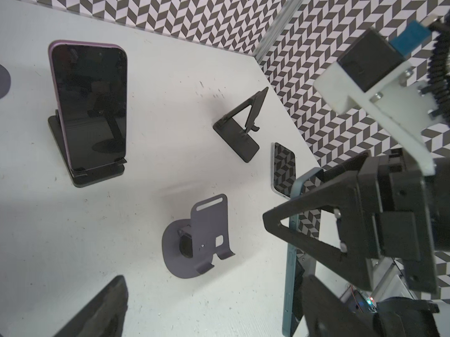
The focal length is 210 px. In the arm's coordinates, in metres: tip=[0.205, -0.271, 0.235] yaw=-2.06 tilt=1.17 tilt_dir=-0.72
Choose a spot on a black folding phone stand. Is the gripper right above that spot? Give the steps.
Black folding phone stand: pixel (184, 244)
Going straight down, the gripper lands at: (120, 318)
Error right in the image ≈ 0.071 m
Error up in the image ≈ 0.086 m
Image right, in the arm's axes = (cos(yaw), sin(yaw)) = (cos(-2.06), sin(-2.06)) = (-0.470, -0.883)
Image up, in the arm's axes = (-sin(yaw), cos(yaw)) = (0.883, -0.470)
Move = error right × image right + error up × image up = 0.071 × (-0.470, -0.883) + 0.086 × (0.883, -0.470) = (0.043, -0.103) m
Goal = tip + move = (0.205, -0.271) + (0.043, -0.103) = (0.248, -0.374) m
Length of the move = √(0.043² + (-0.103)²) = 0.112 m
Lined up (within 0.02 m)? 0.112 ≥ 0.02, so no
